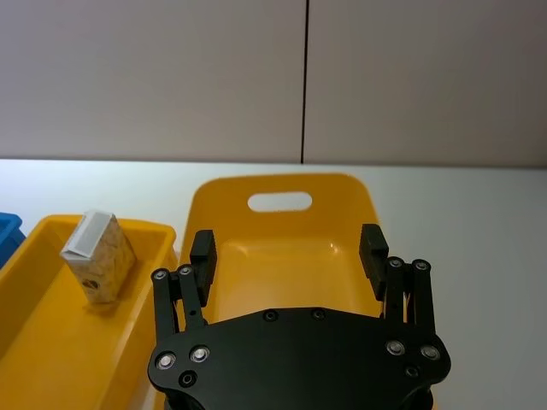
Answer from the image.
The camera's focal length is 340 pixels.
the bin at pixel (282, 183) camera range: 0.42 m.
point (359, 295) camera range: 0.42 m.
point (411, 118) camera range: 0.51 m.
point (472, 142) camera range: 0.53 m.
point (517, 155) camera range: 0.54 m.
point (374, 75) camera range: 0.47 m.
